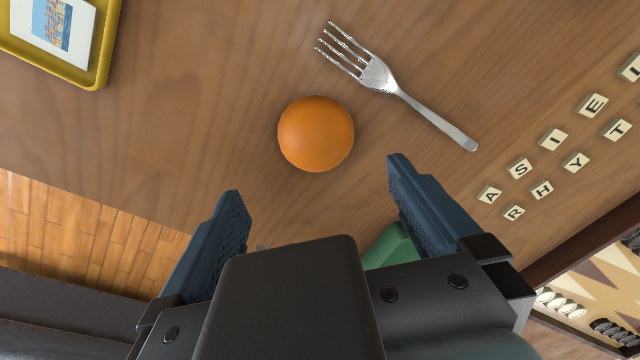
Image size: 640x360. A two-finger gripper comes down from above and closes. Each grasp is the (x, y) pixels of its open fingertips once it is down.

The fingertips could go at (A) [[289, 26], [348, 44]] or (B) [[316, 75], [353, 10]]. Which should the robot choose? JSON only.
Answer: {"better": "B", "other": "slips"}

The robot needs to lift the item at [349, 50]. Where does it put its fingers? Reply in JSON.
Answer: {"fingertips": [[317, 65], [347, 18]]}

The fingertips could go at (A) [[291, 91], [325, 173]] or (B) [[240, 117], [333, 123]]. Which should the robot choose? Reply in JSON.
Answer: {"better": "A", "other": "finger_hits_object"}

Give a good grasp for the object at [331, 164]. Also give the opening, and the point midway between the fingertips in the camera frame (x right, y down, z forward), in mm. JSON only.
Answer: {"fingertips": [[269, 139], [363, 127]], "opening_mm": 90, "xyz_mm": [-4, -44, 230]}

